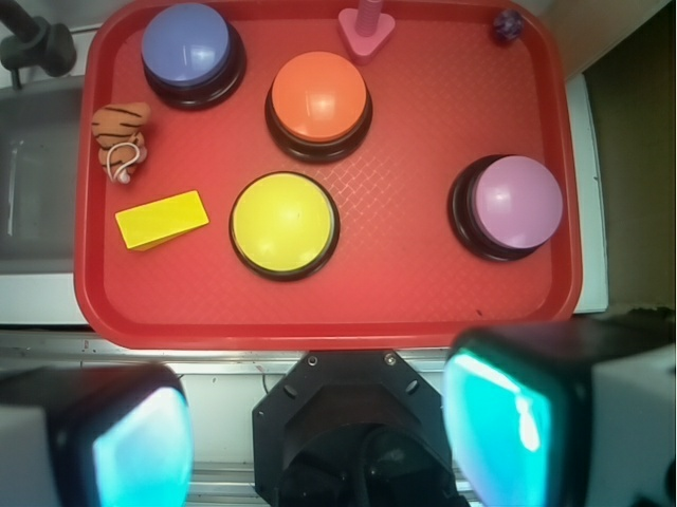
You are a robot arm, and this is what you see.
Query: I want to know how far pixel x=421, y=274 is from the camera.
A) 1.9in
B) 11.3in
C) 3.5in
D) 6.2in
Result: B
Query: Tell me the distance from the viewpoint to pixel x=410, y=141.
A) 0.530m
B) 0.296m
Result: B
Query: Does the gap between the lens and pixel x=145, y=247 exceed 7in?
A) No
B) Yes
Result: B
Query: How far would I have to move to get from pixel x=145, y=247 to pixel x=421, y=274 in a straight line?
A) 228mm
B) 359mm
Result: A
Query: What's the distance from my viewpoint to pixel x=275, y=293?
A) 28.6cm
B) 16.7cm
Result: A
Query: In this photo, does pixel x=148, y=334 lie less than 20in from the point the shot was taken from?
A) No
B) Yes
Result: B
